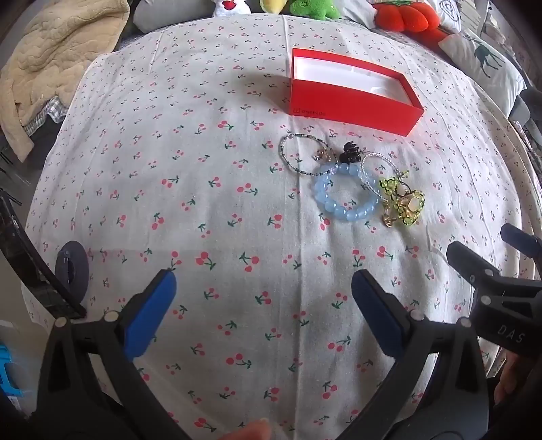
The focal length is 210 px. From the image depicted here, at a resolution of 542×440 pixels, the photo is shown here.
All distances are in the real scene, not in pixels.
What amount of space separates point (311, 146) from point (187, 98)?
191 mm

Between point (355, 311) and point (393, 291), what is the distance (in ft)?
0.132

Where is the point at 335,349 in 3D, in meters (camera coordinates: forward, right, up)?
(0.130, 0.058, -0.106)

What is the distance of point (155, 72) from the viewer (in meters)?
0.308

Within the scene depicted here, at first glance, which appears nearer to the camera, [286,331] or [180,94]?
[286,331]

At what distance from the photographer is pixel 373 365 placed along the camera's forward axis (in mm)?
119

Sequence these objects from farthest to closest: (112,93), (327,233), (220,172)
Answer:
1. (112,93)
2. (220,172)
3. (327,233)

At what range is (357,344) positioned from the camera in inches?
5.08

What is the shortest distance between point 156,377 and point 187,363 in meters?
0.037

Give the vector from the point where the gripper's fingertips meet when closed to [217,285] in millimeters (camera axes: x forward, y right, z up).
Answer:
(24, -35, -22)

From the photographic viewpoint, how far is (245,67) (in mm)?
278

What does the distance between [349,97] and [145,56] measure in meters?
0.462

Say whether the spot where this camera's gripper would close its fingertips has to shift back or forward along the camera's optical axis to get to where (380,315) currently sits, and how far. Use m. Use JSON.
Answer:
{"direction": "back", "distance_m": 0.061}

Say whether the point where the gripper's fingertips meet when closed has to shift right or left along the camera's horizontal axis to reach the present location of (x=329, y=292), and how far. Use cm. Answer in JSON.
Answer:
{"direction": "right", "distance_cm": 5.3}

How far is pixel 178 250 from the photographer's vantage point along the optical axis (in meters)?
0.170

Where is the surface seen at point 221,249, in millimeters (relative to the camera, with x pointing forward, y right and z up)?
(169, -33, -30)

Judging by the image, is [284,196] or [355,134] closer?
[284,196]

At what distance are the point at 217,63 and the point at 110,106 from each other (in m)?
0.219

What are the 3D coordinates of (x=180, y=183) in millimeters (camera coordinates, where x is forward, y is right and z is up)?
(196, -81, 30)

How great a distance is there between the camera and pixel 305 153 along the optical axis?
0.212 m

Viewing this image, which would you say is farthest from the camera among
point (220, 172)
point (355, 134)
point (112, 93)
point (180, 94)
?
point (112, 93)

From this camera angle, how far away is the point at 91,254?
6.82 inches

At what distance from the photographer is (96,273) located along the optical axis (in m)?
0.163

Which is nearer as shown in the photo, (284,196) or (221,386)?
(221,386)

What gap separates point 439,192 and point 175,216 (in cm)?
30.4

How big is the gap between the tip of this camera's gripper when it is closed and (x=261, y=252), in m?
0.037

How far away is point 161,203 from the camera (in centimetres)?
18.8
